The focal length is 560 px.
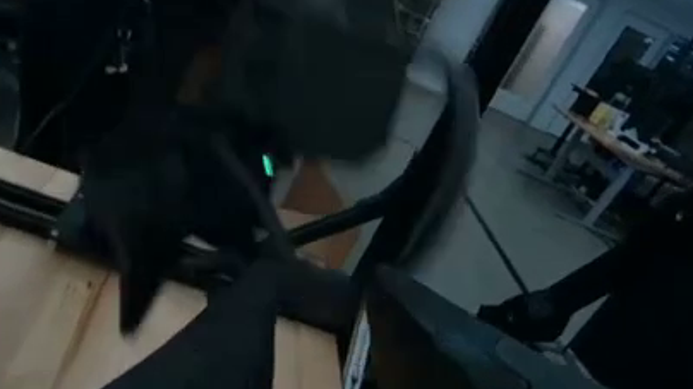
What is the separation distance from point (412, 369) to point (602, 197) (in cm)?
583.0

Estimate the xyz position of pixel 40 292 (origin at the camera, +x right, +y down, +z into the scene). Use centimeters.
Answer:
(-36.4, 11.7, 62.1)

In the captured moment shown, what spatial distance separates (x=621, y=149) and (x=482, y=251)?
85.67 inches

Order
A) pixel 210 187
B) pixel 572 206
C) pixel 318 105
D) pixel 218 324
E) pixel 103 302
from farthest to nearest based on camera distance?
pixel 572 206 > pixel 103 302 > pixel 210 187 > pixel 318 105 > pixel 218 324

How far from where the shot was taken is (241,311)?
81 millimetres

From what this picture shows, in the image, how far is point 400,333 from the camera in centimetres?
9.0

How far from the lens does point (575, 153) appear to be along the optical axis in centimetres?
590.1

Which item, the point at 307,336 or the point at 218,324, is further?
the point at 307,336

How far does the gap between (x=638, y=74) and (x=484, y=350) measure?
6546 millimetres

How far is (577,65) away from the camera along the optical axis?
19.716 ft

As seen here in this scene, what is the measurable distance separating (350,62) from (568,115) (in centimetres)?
613.0

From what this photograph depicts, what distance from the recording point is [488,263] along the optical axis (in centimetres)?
381.6

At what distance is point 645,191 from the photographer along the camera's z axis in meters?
5.32

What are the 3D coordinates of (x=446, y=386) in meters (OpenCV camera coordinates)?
(0.013, 0.025, 0.074)

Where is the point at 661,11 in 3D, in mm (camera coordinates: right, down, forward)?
(3072, -1807, 5843)

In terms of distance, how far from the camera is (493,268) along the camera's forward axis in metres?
3.80

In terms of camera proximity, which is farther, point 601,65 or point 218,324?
point 601,65

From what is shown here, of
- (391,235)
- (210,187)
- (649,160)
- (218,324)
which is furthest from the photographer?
(649,160)

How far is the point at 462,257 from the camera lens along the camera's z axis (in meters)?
3.72

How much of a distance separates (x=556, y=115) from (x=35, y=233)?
6038 millimetres

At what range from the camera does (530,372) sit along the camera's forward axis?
0.223 ft

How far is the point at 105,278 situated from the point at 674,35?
21.185 ft

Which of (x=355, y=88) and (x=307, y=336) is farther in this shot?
(x=307, y=336)
